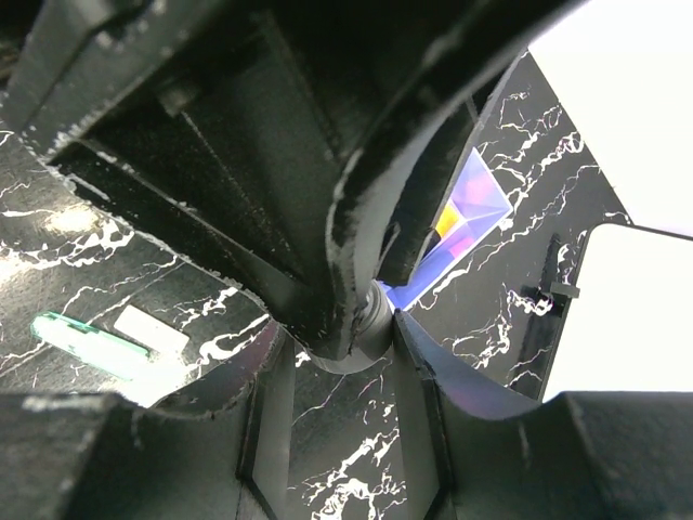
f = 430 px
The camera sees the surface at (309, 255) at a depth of 73 millimetres.
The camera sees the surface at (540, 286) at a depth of 497 millimetres.
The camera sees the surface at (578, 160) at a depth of 548 millimetres.
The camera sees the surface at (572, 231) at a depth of 527 millimetres.
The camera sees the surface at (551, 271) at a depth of 507 millimetres.
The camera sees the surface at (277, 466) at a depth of 100 millimetres.
